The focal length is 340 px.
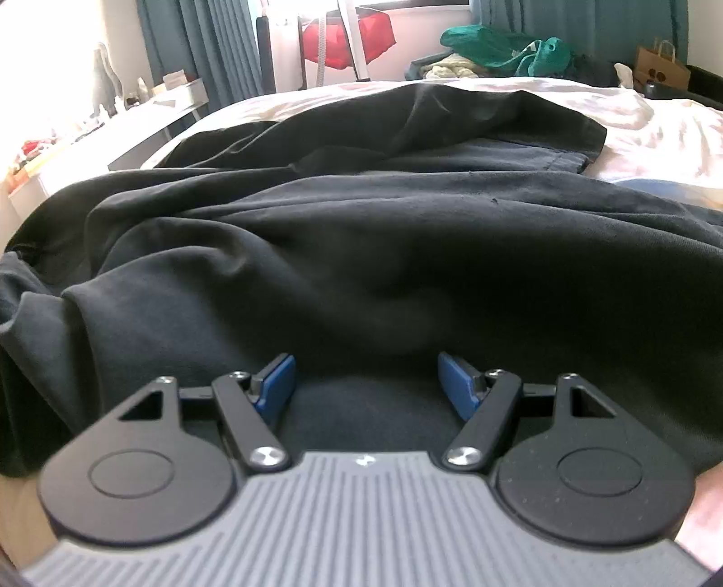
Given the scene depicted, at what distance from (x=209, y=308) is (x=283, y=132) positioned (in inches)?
9.86

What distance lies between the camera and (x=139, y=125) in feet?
3.89

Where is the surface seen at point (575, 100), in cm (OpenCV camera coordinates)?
(35.3, -31.2, 43.0)

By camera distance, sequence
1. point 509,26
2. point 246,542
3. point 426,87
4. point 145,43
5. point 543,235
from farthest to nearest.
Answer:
point 145,43, point 509,26, point 426,87, point 543,235, point 246,542

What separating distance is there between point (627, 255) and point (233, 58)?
2095 millimetres

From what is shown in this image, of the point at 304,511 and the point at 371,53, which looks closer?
the point at 304,511

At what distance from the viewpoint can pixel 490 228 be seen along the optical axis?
0.444ft

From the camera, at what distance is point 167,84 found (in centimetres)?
142.9

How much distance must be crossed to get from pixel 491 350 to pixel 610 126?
493 mm

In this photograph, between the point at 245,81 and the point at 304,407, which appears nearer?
the point at 304,407

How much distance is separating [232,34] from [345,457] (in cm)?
212.0

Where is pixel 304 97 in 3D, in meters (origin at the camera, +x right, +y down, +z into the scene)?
(-0.122, -0.357, 0.565)

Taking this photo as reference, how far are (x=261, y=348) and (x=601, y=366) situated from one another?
154mm

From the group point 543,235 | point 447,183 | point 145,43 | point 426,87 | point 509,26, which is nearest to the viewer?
point 543,235

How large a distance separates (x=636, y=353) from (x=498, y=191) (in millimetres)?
138

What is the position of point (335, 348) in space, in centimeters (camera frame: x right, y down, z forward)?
(-1.4, 2.8, 14.3)

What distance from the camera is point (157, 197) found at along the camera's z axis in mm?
221

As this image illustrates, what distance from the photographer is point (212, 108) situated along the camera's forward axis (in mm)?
1713

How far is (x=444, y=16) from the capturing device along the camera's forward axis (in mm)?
1282

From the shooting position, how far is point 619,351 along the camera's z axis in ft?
0.38

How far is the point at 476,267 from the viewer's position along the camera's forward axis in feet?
0.45

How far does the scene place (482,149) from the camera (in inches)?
12.75
